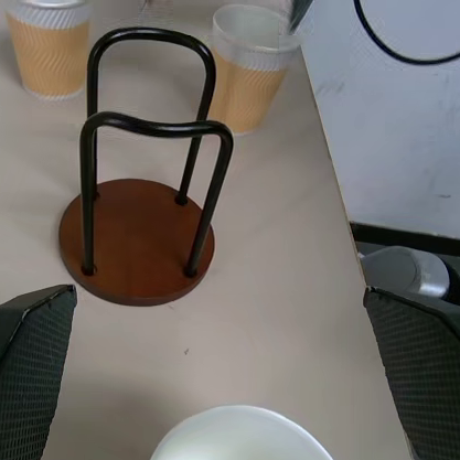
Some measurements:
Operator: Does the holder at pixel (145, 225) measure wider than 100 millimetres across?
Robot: no
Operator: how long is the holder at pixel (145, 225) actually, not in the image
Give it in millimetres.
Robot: 153 millimetres.
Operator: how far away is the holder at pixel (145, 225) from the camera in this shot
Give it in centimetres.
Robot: Estimated at 30.0 centimetres.
